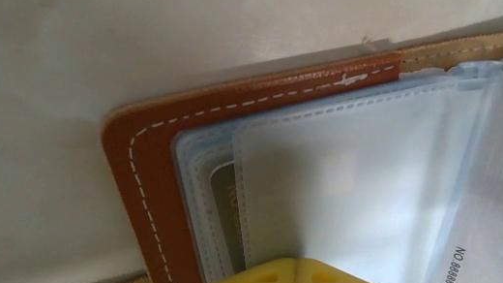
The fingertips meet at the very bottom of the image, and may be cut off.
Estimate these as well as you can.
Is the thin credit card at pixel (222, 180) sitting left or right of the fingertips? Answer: Left, that's it.
